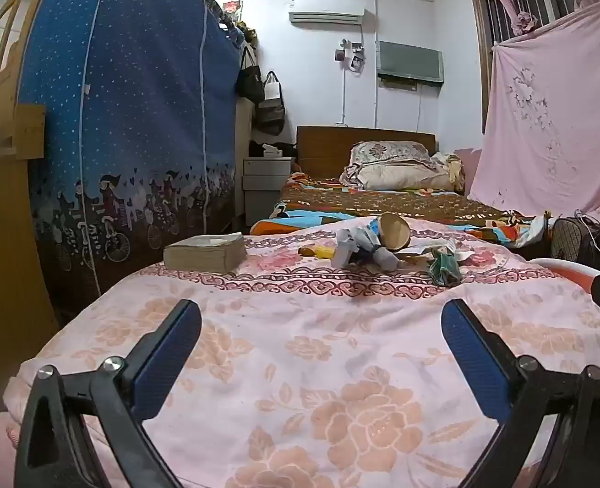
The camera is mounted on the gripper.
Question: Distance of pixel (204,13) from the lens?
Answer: 102.7 cm

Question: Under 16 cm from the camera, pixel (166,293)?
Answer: no

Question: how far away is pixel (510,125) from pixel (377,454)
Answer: 200.8 cm

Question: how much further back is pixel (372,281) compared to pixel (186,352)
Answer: 20.6 cm

